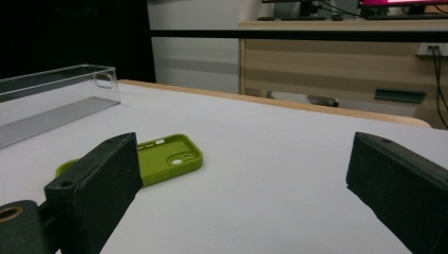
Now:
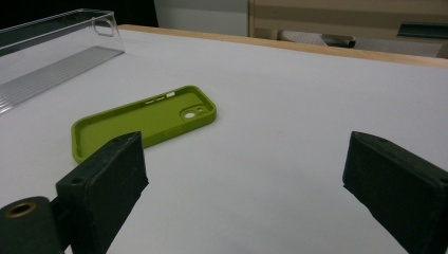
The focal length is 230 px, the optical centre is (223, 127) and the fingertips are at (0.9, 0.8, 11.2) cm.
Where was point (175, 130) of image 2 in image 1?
[161, 175]
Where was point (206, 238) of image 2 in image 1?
out of view
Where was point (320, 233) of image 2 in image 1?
out of view
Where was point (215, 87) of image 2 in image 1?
[203, 136]
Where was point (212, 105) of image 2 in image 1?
[199, 152]
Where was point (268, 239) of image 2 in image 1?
out of view
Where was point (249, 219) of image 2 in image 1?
out of view
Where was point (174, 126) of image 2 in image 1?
[160, 171]
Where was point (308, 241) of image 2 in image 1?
out of view
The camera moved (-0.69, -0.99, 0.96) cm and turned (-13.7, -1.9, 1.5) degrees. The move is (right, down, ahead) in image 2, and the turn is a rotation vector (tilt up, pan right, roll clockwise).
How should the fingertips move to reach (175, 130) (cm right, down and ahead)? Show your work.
Match in image 1: (161, 175)
Lens distortion: small
Corrected for the turn = (161, 175) rotated by (13.7, 1.9, -1.5) degrees = (171, 121)
Parallax in y = 121 − 130 = -9 px, too small to triangulate
Depth ≈ 24.5 cm
Right of the camera = (x − centre x) × depth ÷ focal length = (175 − 223) × 24.5 ÷ 230 = -5.1 cm
Down from the camera = (y − centre y) × depth ÷ focal length = (130 − 127) × 24.5 ÷ 230 = 0.3 cm
Offset = (right, down, depth) − fingertips = (-5.1, 0.3, 24.5) − (0.9, 0.8, 11.2) = (-6.0, -0.5, 13.3) cm
Between the fingers? no
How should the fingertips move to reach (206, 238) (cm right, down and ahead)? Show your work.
Match in image 1: out of view, so can't triangulate
Depth ≈ 16.1 cm
Right of the camera = (x − centre x) × depth ÷ focal length = (206 − 223) × 16.1 ÷ 230 = -1.2 cm
Down from the camera = (y − centre y) × depth ÷ focal length = (238 − 127) × 16.1 ÷ 230 = 7.8 cm
Offset = (right, down, depth) − fingertips = (-1.2, 7.8, 16.1) − (0.9, 0.8, 11.2) = (-2.1, 7.0, 4.9) cm
Between the fingers? no
